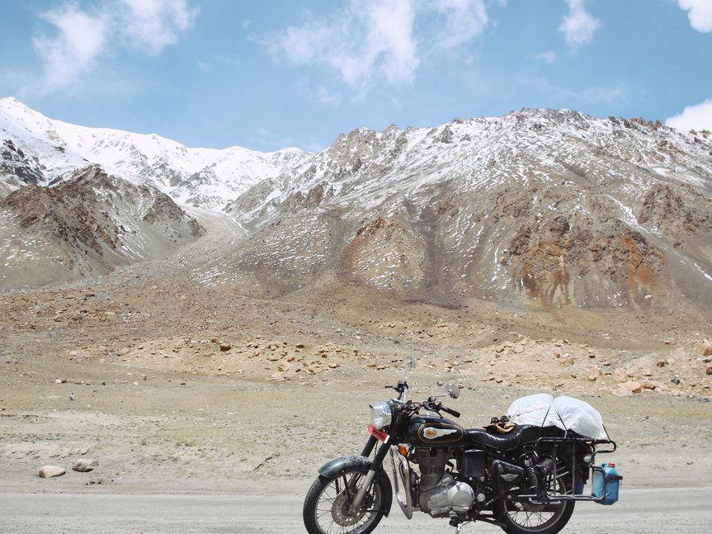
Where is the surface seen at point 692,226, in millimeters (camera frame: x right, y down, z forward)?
(36758, -4433, 58583)

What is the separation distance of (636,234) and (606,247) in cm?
337

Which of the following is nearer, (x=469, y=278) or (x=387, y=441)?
(x=387, y=441)

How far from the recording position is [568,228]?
59064mm

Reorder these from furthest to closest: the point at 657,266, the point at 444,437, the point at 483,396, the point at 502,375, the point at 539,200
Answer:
the point at 539,200 > the point at 657,266 > the point at 502,375 > the point at 483,396 > the point at 444,437

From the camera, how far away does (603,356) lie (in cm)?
2726

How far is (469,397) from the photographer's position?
22200 mm

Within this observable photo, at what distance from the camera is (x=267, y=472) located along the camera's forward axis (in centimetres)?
1072

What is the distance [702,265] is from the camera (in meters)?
52.8

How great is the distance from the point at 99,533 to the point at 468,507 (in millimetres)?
4085

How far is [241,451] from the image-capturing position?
471 inches

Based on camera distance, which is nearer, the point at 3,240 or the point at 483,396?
the point at 483,396

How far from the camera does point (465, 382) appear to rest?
25.6m

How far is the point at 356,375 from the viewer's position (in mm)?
26808

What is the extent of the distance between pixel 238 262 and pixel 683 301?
44638 mm

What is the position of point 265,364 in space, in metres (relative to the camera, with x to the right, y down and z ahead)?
(-4.41, 4.82, 28.17)

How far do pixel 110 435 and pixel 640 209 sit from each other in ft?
212

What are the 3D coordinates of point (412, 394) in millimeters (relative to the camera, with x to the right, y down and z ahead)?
(2333, 5161, 22599)

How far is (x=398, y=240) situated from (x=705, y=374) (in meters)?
41.9

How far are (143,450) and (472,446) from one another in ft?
27.8

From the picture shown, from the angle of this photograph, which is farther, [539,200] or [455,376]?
[539,200]

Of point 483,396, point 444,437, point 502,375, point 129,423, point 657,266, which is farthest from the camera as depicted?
point 657,266

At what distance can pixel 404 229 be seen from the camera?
6563 cm
